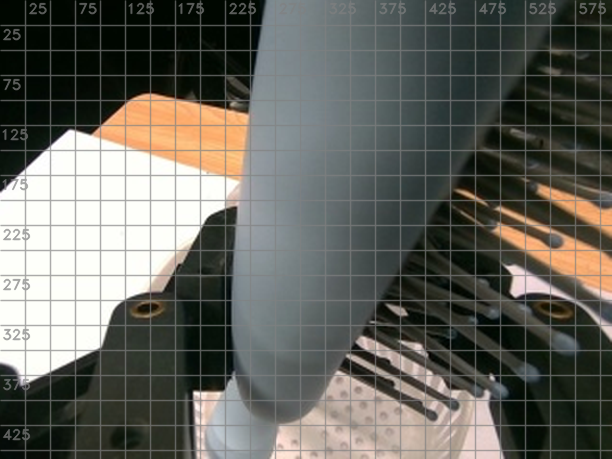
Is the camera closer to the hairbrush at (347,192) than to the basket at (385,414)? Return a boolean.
True
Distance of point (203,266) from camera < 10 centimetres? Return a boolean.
True
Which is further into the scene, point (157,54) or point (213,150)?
Point (157,54)
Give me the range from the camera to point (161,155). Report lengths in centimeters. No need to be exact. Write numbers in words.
Forty-two centimetres
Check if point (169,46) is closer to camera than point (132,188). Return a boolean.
False
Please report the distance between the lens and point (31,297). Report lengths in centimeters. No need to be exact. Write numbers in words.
Thirty-one centimetres
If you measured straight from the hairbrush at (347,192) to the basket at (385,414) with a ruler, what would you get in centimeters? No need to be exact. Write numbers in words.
Twenty-one centimetres
